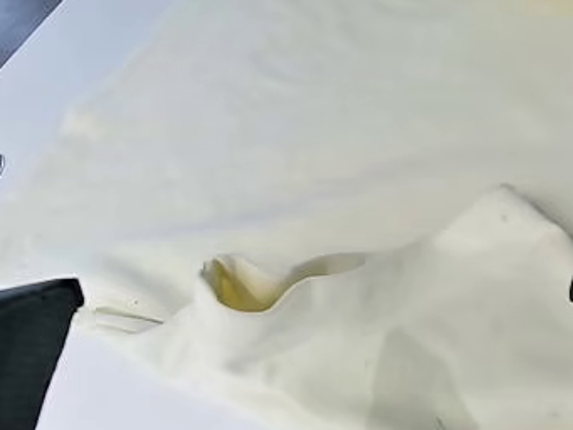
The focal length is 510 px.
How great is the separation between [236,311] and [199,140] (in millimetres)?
168

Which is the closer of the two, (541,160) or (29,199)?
(541,160)

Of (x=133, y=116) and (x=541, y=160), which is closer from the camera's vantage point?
(x=541, y=160)

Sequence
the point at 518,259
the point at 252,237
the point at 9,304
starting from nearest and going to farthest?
the point at 9,304 < the point at 518,259 < the point at 252,237

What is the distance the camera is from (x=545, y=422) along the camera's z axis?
12.9 cm

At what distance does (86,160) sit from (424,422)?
0.334m

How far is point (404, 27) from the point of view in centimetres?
30.1

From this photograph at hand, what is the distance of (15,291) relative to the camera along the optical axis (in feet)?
0.296

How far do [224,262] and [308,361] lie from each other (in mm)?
67

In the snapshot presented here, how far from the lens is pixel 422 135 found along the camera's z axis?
0.777ft

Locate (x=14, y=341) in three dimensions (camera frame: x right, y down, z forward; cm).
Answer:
(-4.2, 2.0, 8.5)

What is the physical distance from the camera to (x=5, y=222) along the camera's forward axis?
409 mm

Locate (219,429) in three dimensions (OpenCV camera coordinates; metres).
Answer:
(-0.026, 0.082, 0.191)

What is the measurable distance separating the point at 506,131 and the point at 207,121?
7.97 inches

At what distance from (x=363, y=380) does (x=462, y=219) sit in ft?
0.234

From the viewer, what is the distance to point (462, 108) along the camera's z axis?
23.3cm

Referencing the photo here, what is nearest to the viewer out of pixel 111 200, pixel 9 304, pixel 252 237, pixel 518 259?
pixel 9 304

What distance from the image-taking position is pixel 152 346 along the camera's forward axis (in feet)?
0.772

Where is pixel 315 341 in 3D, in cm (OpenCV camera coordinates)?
(1.0, 4.6, 18.3)

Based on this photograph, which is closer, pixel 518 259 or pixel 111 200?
pixel 518 259

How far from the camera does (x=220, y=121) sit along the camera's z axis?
0.344 meters

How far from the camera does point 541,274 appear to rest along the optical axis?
15.5 centimetres

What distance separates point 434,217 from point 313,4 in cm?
23.6
